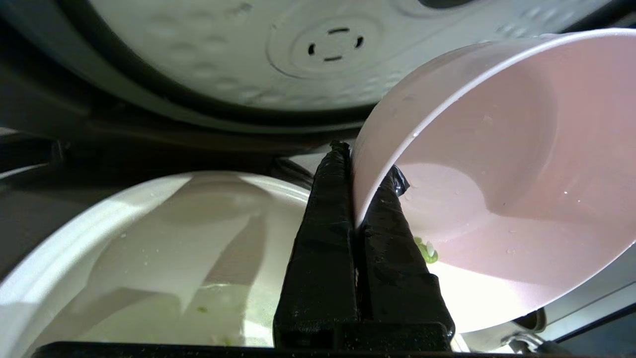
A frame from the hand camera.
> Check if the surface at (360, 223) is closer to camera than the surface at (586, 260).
yes
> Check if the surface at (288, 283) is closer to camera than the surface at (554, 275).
yes
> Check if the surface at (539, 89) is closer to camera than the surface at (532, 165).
yes
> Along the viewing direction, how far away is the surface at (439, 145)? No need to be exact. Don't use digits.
fifteen centimetres
